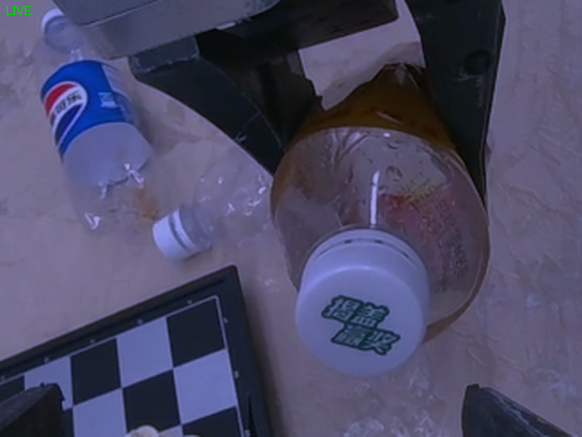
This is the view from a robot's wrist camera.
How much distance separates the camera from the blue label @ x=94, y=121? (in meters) 0.479
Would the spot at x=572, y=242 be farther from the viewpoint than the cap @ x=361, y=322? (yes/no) Yes.
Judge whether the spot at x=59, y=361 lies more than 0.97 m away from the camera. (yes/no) No.
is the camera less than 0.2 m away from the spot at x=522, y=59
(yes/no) No.
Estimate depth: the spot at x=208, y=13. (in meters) 0.128
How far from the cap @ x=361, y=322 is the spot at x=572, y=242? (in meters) 0.258
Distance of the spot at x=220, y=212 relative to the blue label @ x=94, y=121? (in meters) 0.108
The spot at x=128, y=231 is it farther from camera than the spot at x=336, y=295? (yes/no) Yes.
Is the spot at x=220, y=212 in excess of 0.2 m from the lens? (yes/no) Yes.
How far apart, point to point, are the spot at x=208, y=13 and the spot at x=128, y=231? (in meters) 0.366
